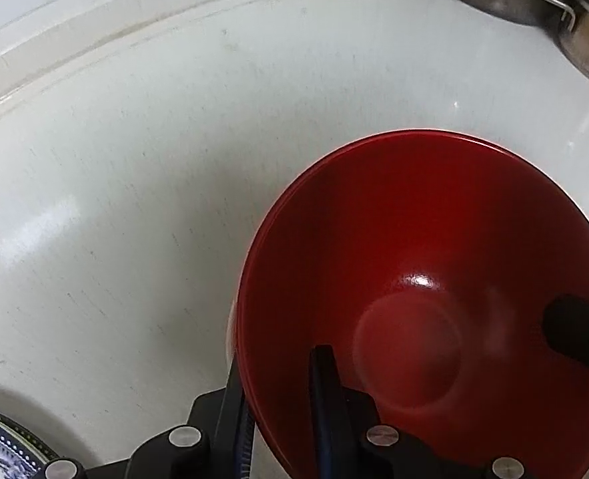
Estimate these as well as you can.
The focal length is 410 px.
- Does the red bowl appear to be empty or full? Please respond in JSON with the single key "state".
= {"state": "empty"}
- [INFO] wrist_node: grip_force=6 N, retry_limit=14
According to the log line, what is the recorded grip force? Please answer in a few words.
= 6 N
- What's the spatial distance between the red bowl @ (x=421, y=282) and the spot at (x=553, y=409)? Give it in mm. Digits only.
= 73
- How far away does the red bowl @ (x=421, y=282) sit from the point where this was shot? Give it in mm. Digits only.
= 158
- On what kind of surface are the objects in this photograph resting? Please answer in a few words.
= A smooth, whitish flat surface
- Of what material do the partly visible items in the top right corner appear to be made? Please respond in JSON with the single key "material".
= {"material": "metal"}
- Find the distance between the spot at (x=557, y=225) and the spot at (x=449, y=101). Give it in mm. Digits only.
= 219
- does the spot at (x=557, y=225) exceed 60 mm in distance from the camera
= Yes.
